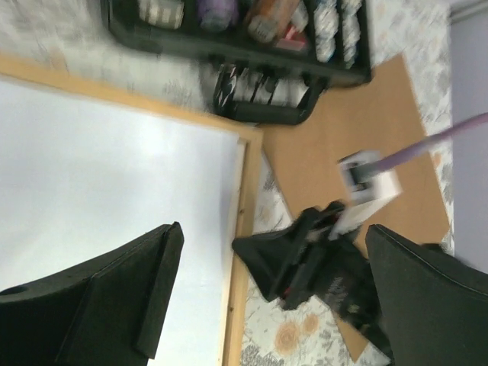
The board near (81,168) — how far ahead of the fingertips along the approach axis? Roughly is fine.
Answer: Approx. 0.11 meters.
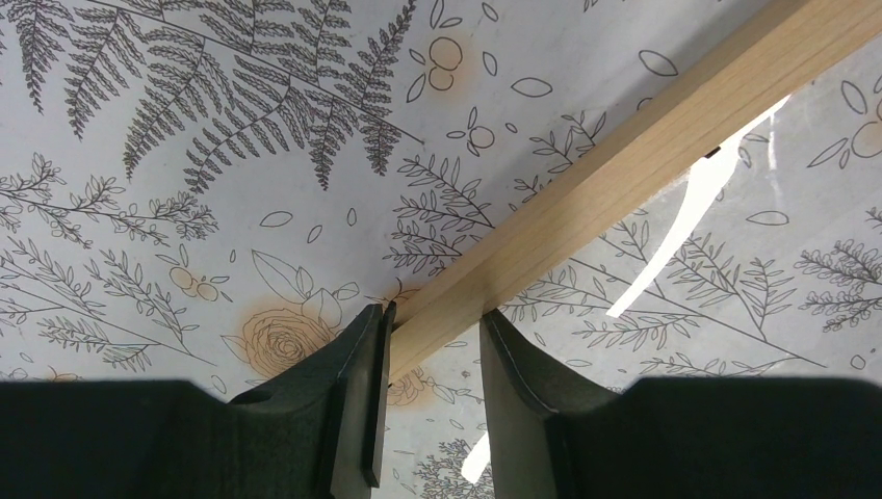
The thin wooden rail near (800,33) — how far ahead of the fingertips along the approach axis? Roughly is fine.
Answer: Approx. 0.02 meters.
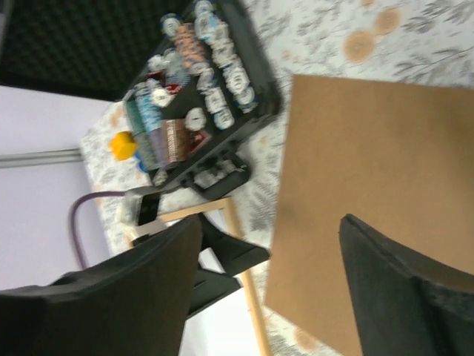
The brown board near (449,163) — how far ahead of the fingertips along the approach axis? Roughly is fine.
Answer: Approx. 0.15 meters.
